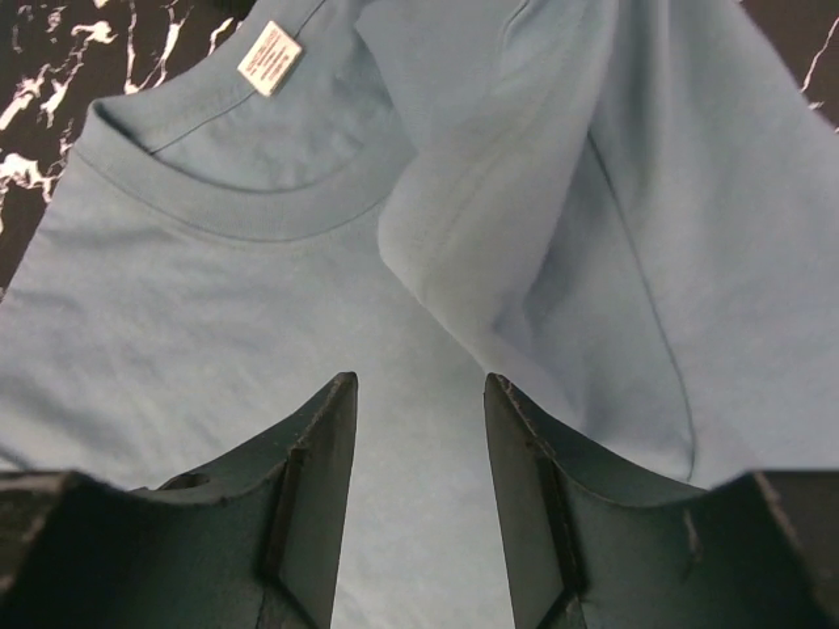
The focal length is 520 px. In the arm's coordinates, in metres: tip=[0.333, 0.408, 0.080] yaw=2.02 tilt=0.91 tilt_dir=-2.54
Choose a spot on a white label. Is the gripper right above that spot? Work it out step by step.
White label: at (275, 51)
Going straight down, the gripper lands at: (450, 371)
Error right in the image ≈ -0.071 m
Error up in the image ≈ 0.134 m
Image right, in the arm's axes = (cos(yaw), sin(yaw)) = (cos(2.02), sin(2.02)) = (-0.434, 0.901)
Image up, in the arm's axes = (-sin(yaw), cos(yaw)) = (-0.901, -0.434)
Move = error right × image right + error up × image up = -0.071 × (-0.434, 0.901) + 0.134 × (-0.901, -0.434) = (-0.090, -0.122) m
New position = tip + move = (0.333, 0.408) + (-0.090, -0.122) = (0.243, 0.286) m
Length of the move = √((-0.090)² + (-0.122)²) = 0.152 m
Lined up (within 0.02 m)? 0.152 ≥ 0.02, so no
